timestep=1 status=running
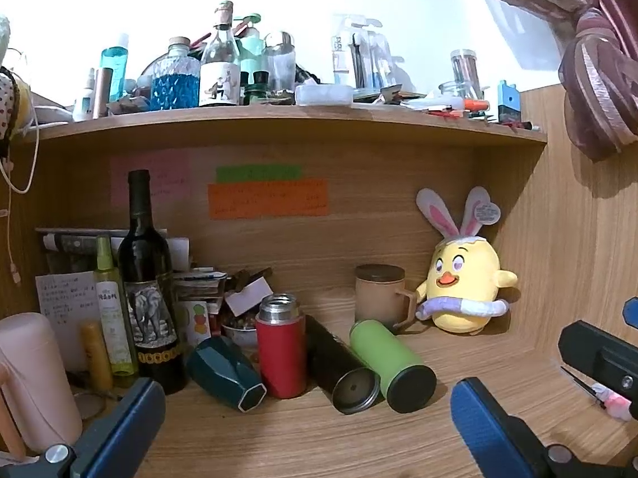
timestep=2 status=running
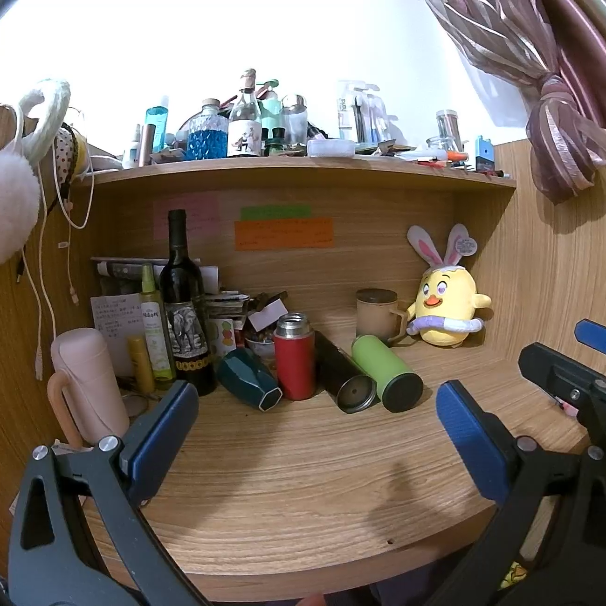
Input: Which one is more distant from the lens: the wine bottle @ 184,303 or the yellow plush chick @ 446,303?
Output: the yellow plush chick
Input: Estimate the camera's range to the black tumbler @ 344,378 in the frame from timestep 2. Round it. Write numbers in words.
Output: fifteen inches
